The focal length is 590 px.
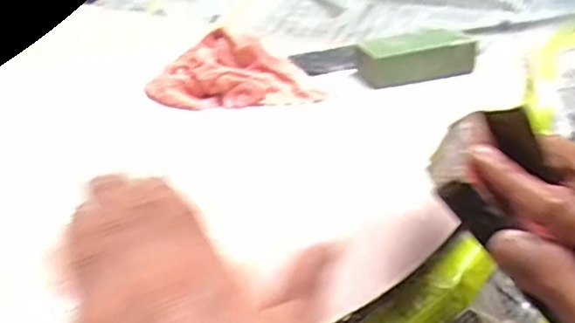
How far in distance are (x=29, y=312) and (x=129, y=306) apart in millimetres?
46

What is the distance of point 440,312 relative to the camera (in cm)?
36.8

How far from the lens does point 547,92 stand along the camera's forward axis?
19.24 inches

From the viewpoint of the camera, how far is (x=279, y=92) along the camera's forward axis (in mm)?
481

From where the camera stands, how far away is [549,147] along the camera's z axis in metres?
0.312

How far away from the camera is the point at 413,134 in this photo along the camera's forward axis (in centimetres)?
55.5

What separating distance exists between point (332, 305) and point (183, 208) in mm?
94

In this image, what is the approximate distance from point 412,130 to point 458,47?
9.4 centimetres

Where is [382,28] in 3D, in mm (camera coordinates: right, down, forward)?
(114, -161, 706)

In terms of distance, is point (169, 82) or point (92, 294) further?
point (169, 82)

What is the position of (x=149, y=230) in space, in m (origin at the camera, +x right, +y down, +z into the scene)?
(-0.066, 0.034, 0.282)

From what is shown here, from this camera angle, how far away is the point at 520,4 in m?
0.643

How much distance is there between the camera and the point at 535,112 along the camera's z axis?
1.585ft

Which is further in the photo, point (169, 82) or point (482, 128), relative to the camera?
point (169, 82)

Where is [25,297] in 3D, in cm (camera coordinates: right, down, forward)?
(-11.8, 6.1, 26.3)

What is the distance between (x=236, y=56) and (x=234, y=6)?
43.1 cm

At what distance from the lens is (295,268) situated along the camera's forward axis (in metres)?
0.290

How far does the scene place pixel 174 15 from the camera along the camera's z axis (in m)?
1.001

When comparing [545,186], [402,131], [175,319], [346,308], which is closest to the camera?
[175,319]

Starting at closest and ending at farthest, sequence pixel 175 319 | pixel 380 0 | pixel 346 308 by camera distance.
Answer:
pixel 175 319 < pixel 346 308 < pixel 380 0

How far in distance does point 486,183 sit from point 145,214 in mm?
167

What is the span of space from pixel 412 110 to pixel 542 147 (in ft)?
0.717

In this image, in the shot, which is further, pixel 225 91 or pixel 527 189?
pixel 225 91
